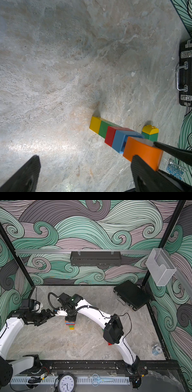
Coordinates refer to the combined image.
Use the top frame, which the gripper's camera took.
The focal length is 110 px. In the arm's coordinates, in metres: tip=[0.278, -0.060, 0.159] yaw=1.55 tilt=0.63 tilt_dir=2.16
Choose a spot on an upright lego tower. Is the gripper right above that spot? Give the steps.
Upright lego tower: at (109, 133)
Spot straight below the gripper: (47, 115)
Offset right in the picture ≈ 0.097 m
Offset up in the picture ≈ -0.027 m
Picture right, in the arm's axes = (cos(yaw), sin(yaw)) = (cos(1.55), sin(1.55)) = (0.021, 1.000)
Picture up, in the arm's axes = (-sin(yaw), cos(yaw)) = (-1.000, 0.021)
Move = offset right × picture right + offset up × picture up = 0.097 × (0.021, 1.000) + (-0.027) × (-1.000, 0.021) = (0.029, 0.096) m
Target = tip + move = (0.278, -0.060) + (0.029, 0.096) = (0.307, 0.036) m
Distance to move = √(0.029² + 0.096²) = 0.100 m
Lined up (within 0.02 m)? 0.100 ≥ 0.02, so no
